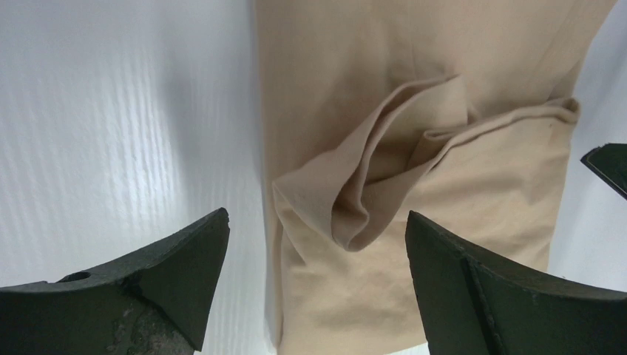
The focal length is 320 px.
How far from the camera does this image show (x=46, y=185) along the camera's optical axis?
0.519 ft

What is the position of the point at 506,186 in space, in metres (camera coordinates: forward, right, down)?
(0.228, 0.134, 0.004)

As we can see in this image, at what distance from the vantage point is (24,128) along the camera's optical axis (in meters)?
0.148

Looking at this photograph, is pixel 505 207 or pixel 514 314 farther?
pixel 505 207

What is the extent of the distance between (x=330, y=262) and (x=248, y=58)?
0.127 meters

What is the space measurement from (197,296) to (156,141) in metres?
0.093

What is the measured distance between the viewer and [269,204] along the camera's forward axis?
0.194 m

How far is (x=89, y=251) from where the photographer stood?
0.175m

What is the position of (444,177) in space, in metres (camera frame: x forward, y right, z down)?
(0.209, 0.082, -0.002)

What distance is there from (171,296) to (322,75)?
135 millimetres

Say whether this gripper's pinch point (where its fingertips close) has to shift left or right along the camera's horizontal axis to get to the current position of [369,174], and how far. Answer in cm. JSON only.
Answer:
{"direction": "right", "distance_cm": 3.1}

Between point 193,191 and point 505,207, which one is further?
point 505,207

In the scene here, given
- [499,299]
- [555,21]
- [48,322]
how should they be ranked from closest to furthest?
[48,322], [499,299], [555,21]

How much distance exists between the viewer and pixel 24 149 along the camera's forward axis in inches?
5.92

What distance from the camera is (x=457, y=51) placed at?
0.198 meters

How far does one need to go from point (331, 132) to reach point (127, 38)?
0.112 m

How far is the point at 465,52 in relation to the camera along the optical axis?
200 millimetres

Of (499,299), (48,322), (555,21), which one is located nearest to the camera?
(48,322)

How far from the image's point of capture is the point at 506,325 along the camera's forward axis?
70 mm

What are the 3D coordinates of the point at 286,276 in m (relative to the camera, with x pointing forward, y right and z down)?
(0.200, -0.021, 0.060)

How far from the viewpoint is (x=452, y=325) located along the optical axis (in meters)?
0.098

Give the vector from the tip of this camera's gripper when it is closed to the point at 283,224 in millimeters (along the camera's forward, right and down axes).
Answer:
(35, -19, 8)

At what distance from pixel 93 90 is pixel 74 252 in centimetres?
9.0

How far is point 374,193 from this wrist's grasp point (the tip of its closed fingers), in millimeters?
42

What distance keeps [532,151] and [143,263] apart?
25.3 cm

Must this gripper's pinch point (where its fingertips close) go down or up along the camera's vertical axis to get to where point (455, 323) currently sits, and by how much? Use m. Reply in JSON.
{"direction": "down", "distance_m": 0.026}

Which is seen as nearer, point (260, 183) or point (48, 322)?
point (48, 322)
